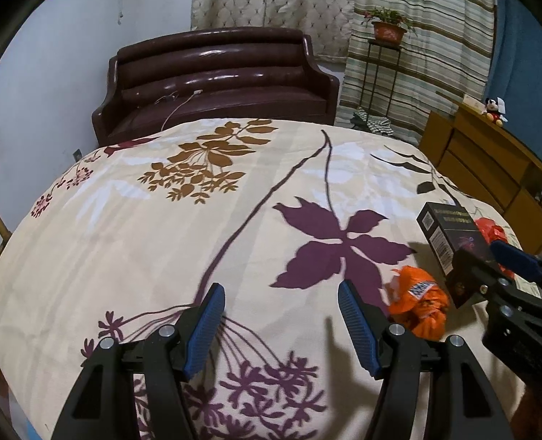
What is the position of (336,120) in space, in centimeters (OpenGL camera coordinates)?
(68.2, 106.3, -209.6)

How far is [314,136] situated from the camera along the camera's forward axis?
365 mm

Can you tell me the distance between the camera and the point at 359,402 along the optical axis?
0.09m

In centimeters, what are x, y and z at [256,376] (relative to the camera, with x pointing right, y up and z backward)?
(-0.9, -8.8, -10.2)

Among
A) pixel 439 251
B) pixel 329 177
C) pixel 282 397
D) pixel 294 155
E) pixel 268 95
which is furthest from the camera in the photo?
pixel 268 95

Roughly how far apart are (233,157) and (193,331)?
0.23 meters

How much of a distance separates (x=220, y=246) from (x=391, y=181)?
22.2 centimetres

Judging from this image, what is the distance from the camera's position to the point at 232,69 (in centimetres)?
161.3

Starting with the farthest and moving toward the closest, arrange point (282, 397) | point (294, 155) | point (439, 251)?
point (294, 155) > point (439, 251) > point (282, 397)

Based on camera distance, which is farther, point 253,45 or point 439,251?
point 253,45

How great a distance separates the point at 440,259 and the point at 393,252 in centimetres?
4.6

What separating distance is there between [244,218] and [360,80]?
223.4cm

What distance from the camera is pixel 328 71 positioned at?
1.88 meters

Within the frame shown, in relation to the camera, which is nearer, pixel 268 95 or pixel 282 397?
pixel 282 397

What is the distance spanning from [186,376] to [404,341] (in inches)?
3.11

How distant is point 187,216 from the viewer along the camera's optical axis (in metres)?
0.19

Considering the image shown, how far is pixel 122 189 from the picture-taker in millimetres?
225

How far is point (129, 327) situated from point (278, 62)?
7.277ft

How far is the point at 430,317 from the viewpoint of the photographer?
95 mm

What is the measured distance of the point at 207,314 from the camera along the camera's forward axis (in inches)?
3.51

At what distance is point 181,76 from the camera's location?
149.4 cm

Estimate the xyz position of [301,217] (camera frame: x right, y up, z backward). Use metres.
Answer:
(0.027, 0.003, -0.195)

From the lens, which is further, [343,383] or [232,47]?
[232,47]
